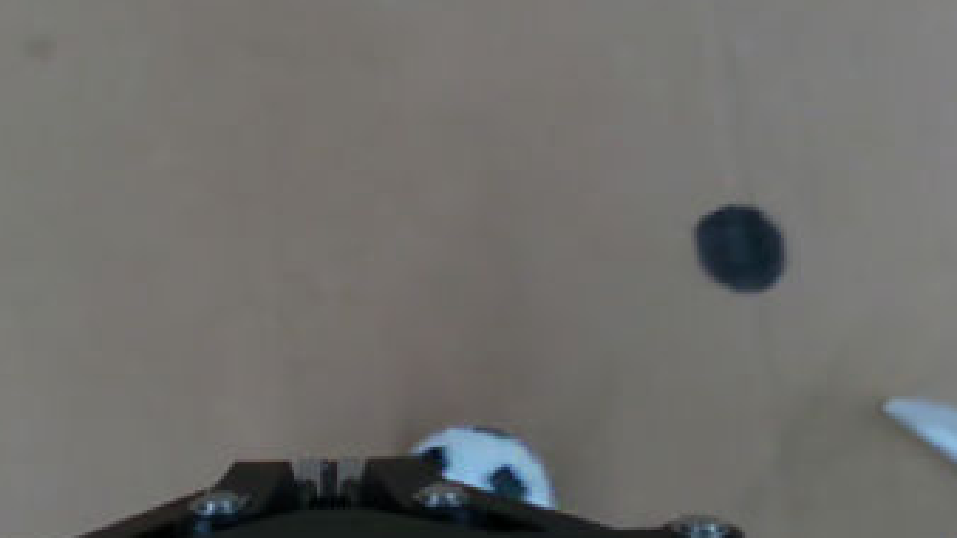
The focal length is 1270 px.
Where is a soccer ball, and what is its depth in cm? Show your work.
Location: (482, 460)
Edge pixels: (426, 441), (548, 477)
Apparent size = √((548 − 426)² + (477 − 441)²) = 127 px
Actual size ≈ 2.8 cm
Depth = focal length × actual size ÷ apparent size = 1270 × 2.8 ÷ 127 = 28.0 cm
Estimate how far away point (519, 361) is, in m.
0.313
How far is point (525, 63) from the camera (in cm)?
32.0
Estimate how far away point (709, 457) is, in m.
0.314
